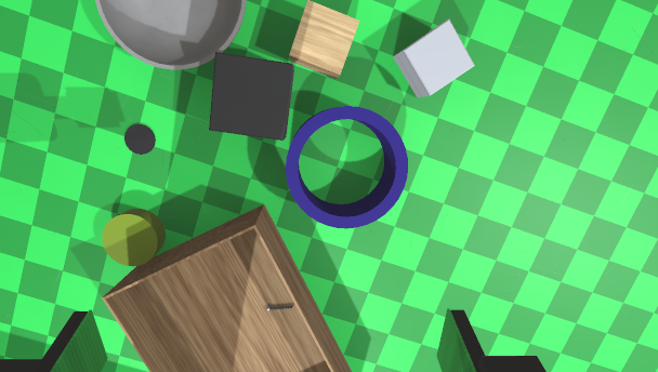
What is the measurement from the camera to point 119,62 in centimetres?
35.2

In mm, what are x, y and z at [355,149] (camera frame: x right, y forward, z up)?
(23, 376, 31)

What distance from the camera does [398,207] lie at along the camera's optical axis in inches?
15.22

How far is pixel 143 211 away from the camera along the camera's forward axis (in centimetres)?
36.7

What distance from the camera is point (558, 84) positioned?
377 millimetres

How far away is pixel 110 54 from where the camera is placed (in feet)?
1.149

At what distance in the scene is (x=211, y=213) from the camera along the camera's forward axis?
377mm

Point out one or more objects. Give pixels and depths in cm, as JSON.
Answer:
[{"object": "cube", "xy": [251, 96], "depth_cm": 30.9}, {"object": "bin", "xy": [239, 344], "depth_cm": 39.6}, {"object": "bolt", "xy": [280, 307], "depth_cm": 38.9}, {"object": "coin", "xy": [140, 138], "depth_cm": 36.1}, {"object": "cylinder", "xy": [133, 237], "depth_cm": 35.4}, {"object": "block", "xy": [434, 60], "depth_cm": 32.8}]

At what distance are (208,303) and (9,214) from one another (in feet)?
0.630

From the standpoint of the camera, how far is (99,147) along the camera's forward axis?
14.24 inches

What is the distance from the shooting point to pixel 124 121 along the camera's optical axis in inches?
14.15

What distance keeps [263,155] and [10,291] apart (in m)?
0.269

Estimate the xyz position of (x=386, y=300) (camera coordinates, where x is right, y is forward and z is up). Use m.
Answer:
(0.055, 0.401, -0.110)

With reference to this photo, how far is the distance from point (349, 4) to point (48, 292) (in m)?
0.372
